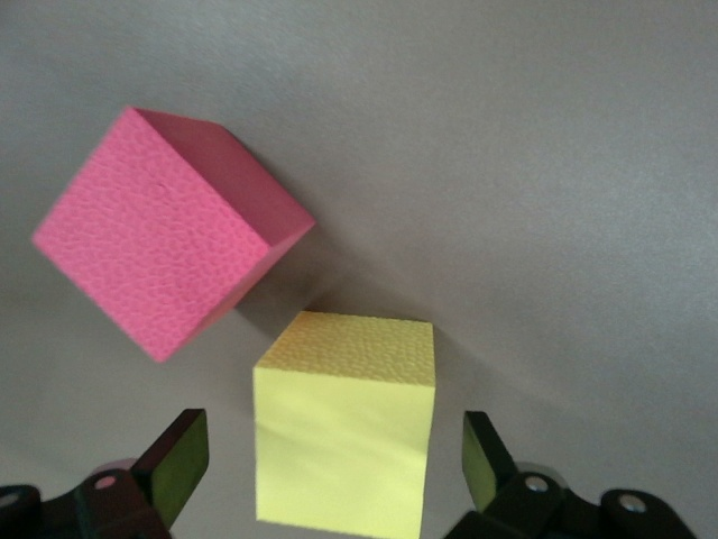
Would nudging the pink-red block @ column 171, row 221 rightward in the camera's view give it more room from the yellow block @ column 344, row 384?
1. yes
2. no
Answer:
2
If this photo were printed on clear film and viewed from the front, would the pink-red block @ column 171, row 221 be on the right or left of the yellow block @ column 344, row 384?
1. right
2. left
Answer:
2
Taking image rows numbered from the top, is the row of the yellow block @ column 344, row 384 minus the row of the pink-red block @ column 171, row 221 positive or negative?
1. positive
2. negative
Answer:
1
